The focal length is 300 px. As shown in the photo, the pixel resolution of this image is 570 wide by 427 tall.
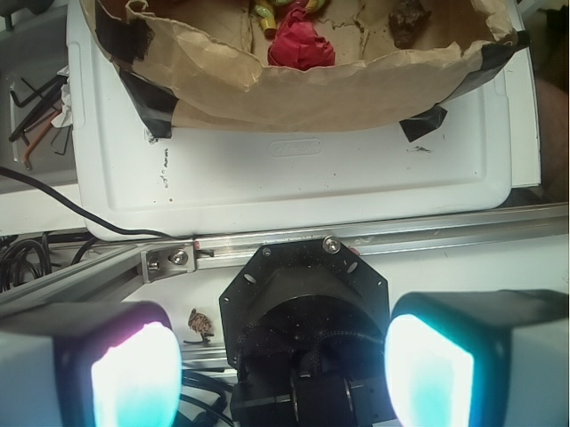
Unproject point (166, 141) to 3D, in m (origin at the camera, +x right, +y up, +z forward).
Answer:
(-0.104, 0.075, 0.289)

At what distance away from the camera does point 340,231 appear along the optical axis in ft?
0.927

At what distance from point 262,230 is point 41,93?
0.294m

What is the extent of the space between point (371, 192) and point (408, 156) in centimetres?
4.8

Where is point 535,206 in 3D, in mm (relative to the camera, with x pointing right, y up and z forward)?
(261, 10, 268)

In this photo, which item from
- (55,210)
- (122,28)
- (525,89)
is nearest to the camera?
(122,28)

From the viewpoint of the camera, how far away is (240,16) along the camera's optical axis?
0.852 ft

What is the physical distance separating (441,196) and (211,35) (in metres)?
0.262

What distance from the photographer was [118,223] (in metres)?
0.298

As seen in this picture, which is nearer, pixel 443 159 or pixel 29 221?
pixel 443 159

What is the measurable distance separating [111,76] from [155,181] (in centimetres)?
11.6

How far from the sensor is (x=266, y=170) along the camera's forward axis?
284 mm

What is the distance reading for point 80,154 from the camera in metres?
0.296

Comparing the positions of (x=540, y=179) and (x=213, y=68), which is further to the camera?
(x=540, y=179)

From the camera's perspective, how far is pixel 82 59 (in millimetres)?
283

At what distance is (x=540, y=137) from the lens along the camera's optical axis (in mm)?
264

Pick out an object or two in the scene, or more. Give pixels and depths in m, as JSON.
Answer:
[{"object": "white tray", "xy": [312, 178], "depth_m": 0.282}, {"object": "metal rail", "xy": [446, 231], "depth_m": 0.275}, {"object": "red paper", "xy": [301, 44], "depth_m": 0.227}]

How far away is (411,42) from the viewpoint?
0.257 m
